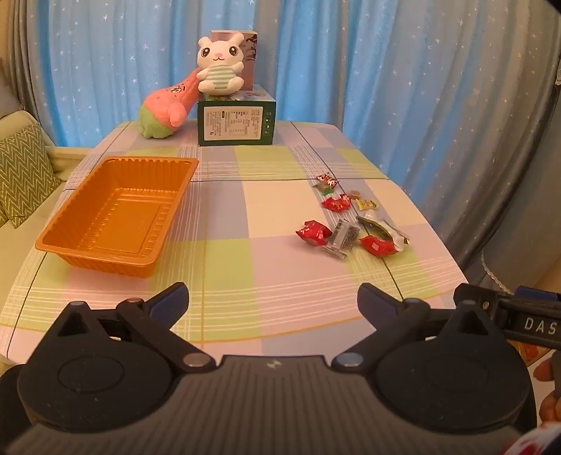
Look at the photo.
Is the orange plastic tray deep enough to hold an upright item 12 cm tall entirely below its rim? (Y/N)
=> N
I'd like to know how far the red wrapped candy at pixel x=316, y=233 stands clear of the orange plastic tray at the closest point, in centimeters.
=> 19 cm
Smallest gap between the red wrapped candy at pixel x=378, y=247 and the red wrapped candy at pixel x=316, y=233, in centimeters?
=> 5 cm
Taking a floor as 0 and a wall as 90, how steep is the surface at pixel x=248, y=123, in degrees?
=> 86 degrees
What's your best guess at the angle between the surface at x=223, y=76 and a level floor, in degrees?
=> 63 degrees
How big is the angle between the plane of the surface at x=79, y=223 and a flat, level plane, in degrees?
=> 76 degrees
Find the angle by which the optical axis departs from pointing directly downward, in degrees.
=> 48 degrees
